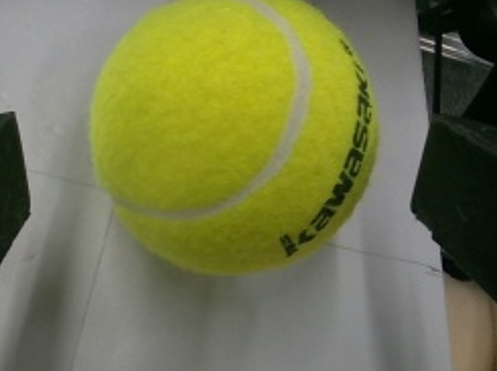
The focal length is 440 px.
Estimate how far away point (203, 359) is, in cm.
11.8
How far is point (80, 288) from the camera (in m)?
0.119
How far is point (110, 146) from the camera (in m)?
0.091
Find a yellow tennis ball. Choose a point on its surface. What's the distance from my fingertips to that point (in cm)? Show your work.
Where the fingertips would meet: at (212, 153), depth ≈ 10.8 cm
Yellow tennis ball: at (234, 128), depth ≈ 8.0 cm
Forward = object depth − fingertip depth = 8.0 − 10.8 = -2.8 cm
Right of the fingertips ≈ 0.3 cm
Down from the fingertips ≈ -0.3 cm
Straight-line distance = √(forward² + right² + down²) = √((-2.8)² + 0.3² + (-0.3)²) = 2.8 cm
